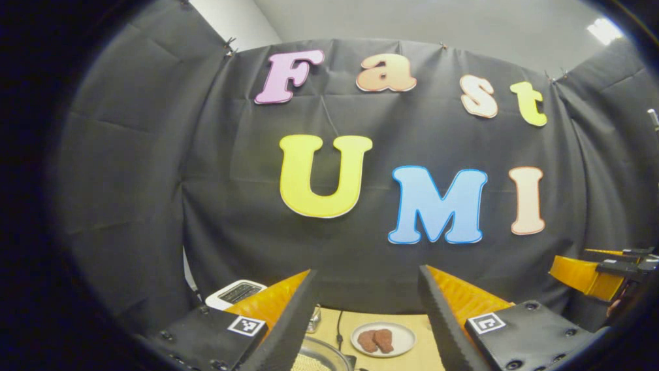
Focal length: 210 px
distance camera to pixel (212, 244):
839 mm
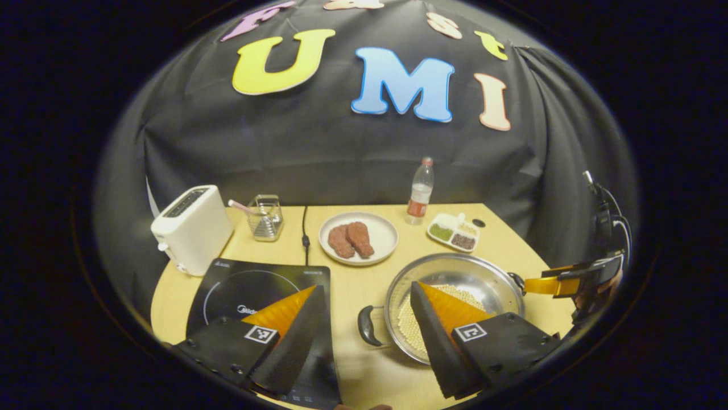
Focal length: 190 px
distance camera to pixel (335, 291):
340 mm
